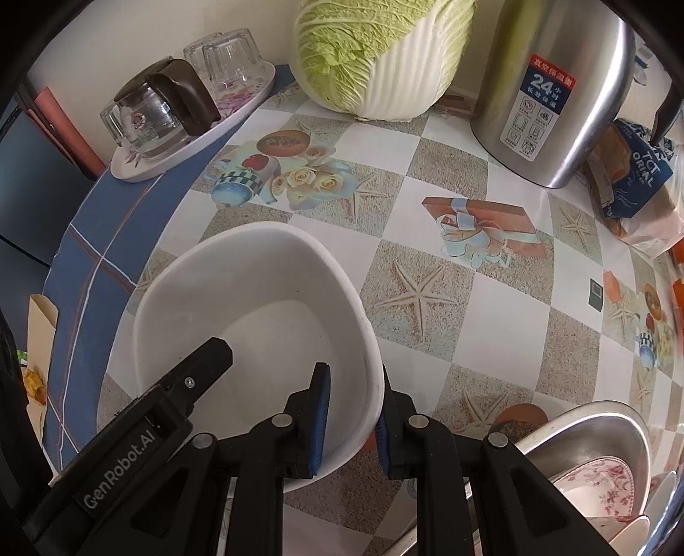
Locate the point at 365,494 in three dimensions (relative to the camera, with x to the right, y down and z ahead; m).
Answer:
(0.011, 0.112, 0.123)

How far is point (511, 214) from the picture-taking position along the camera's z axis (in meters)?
0.17

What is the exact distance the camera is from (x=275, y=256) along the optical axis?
11.5 cm

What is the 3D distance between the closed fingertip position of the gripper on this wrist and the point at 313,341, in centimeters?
2.9

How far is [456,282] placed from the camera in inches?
6.05

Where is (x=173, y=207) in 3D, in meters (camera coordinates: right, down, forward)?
(-0.159, -0.087, 0.191)

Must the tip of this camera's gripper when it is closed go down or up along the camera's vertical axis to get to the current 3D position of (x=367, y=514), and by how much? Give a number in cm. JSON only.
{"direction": "down", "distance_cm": 9.0}

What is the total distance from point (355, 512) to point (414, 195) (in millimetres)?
214

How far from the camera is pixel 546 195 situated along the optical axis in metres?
0.17

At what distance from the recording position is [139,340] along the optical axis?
9.3 centimetres

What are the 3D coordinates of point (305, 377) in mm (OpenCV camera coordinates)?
(-23, 42, 141)

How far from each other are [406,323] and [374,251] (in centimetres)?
5.0

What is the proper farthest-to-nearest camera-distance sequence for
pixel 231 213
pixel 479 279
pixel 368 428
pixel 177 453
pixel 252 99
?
pixel 252 99 > pixel 231 213 > pixel 479 279 > pixel 368 428 > pixel 177 453

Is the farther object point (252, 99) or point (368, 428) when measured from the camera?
point (252, 99)

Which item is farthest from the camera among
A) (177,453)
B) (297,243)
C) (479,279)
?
(479,279)

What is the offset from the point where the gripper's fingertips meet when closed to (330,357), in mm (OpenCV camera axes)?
(-10, -6, 9)

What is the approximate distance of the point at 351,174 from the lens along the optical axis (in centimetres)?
18.4

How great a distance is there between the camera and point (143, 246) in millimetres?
183

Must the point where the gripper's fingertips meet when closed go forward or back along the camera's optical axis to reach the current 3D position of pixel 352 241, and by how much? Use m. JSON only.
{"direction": "forward", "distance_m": 0.037}

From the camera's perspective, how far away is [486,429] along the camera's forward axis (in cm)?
12.7

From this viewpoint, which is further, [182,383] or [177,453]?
[182,383]

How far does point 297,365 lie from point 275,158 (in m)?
0.17

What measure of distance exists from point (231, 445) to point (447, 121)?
29.7cm

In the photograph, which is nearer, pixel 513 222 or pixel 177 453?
pixel 177 453

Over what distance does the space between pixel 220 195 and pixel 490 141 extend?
9.56 inches

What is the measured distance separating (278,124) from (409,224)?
17.1 cm

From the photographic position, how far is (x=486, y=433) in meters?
0.13
